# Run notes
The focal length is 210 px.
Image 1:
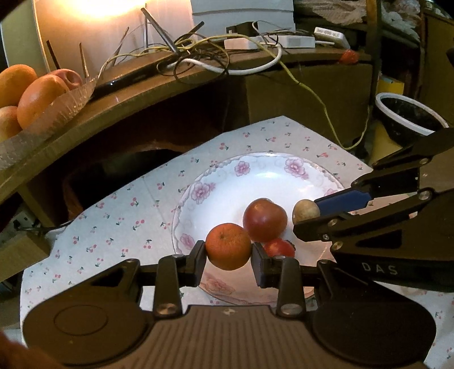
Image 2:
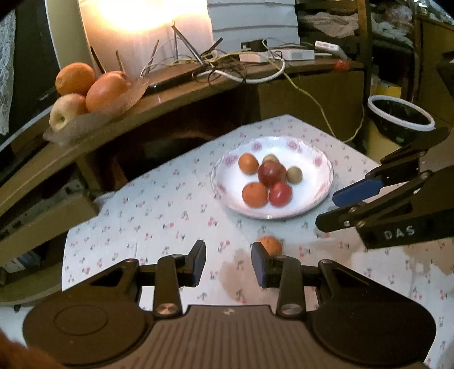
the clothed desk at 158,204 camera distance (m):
0.341
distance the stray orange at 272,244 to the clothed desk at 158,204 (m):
0.204
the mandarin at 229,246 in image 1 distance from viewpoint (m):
0.140
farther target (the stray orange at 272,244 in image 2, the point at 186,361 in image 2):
stray orange at 272,244 in image 2
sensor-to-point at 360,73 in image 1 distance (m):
0.403
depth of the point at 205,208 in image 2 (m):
0.316
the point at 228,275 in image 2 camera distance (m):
0.234
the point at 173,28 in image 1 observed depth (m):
0.460
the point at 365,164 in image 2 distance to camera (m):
0.316
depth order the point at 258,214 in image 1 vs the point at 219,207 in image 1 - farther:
point at 219,207 in image 1
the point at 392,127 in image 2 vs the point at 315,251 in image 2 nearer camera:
point at 315,251 in image 2
